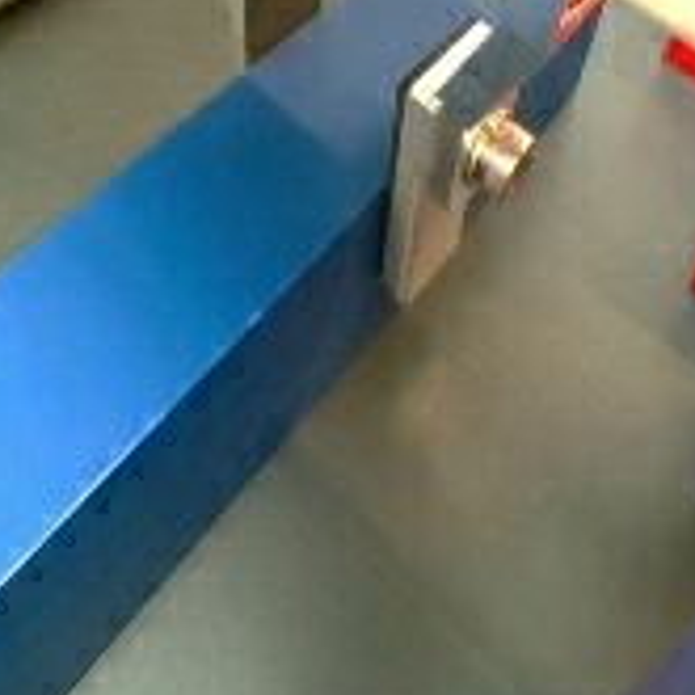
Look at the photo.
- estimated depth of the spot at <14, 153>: 0.18 metres.
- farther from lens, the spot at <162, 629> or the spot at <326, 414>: The spot at <326, 414>.
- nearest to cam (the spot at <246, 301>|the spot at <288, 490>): The spot at <246, 301>.
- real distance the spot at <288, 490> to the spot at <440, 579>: 0.03 metres.
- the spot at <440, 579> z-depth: 0.13 metres.
